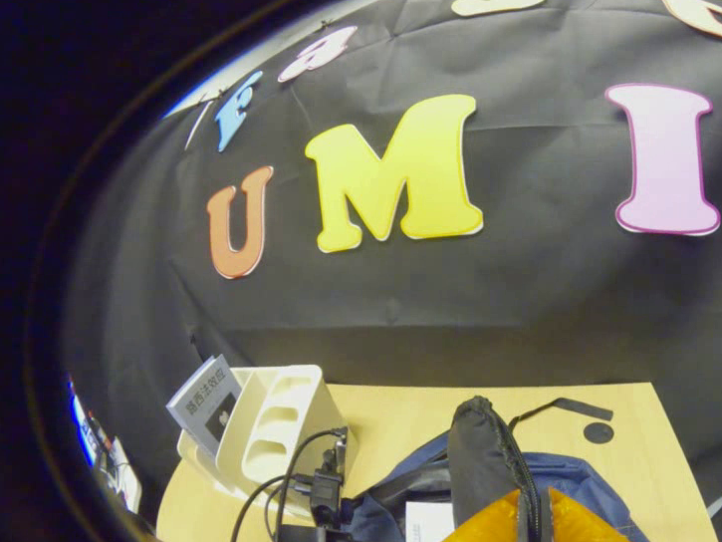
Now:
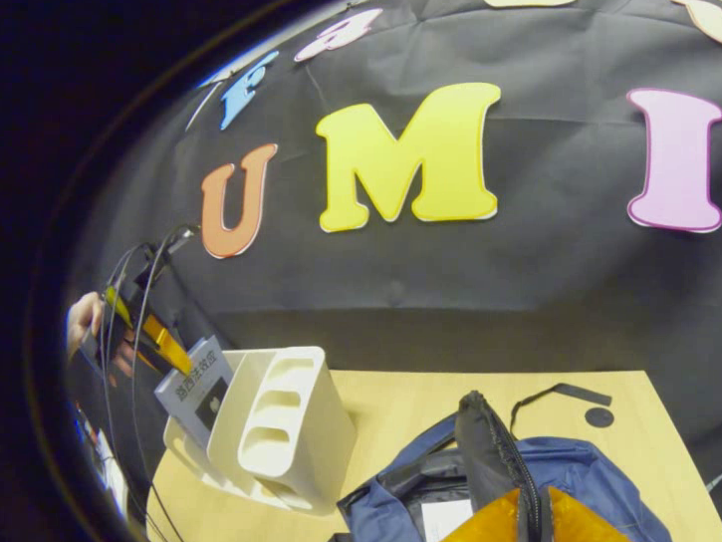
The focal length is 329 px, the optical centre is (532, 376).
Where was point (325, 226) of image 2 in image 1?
[322, 247]
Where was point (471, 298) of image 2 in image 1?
[465, 313]
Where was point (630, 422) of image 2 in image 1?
[631, 438]
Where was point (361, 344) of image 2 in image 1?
[363, 360]
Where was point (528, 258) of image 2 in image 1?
[518, 271]
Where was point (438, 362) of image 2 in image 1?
[437, 377]
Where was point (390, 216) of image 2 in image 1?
[382, 235]
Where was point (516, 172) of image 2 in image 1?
[499, 184]
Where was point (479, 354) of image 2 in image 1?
[477, 368]
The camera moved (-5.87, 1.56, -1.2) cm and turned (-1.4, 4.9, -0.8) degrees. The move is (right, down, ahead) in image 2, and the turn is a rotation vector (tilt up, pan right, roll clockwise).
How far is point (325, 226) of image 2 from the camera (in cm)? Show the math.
Same point in image 1: (322, 247)
Lens distortion: too large to triangulate
Depth: about 49.4 cm
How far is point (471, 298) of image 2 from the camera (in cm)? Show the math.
Same point in image 1: (465, 313)
Lens distortion: too large to triangulate
Depth: about 58.5 cm
